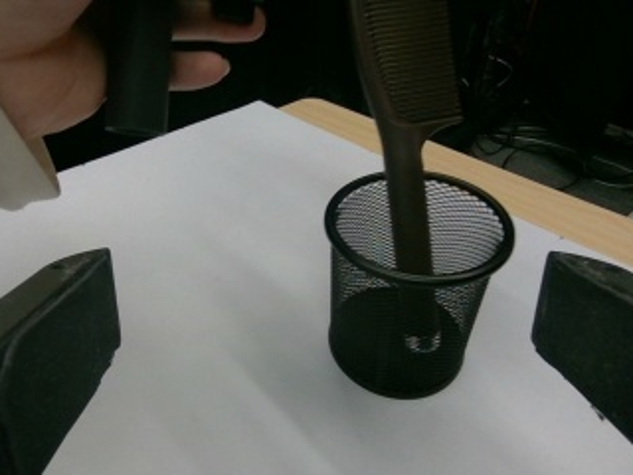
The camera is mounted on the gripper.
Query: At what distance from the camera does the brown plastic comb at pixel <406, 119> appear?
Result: About 7.7 inches.
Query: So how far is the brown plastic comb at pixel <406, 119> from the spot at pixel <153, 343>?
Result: About 8.2 inches.
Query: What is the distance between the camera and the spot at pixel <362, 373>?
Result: About 9.6 inches.
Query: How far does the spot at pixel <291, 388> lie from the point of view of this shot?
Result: About 9.9 inches.
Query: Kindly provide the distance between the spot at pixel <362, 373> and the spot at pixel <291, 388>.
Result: About 1.7 inches.
